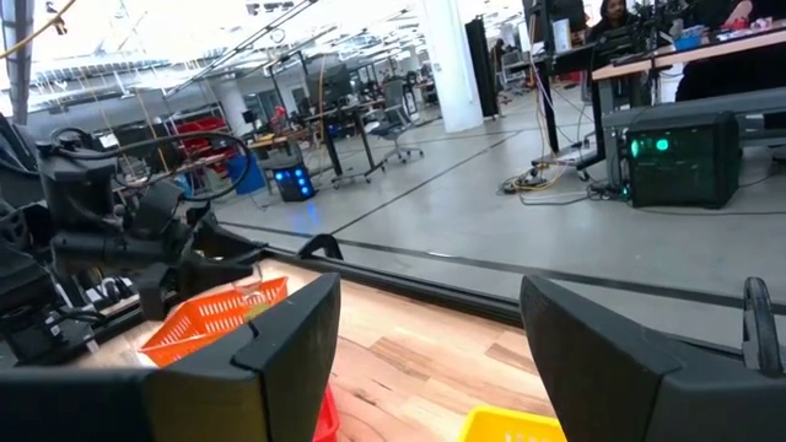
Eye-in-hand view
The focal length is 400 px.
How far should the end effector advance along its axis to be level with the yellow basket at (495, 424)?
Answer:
0.083 metres
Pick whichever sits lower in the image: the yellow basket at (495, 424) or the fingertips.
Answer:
the yellow basket at (495, 424)
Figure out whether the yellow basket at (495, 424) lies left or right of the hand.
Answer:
right
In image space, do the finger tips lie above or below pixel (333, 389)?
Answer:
above
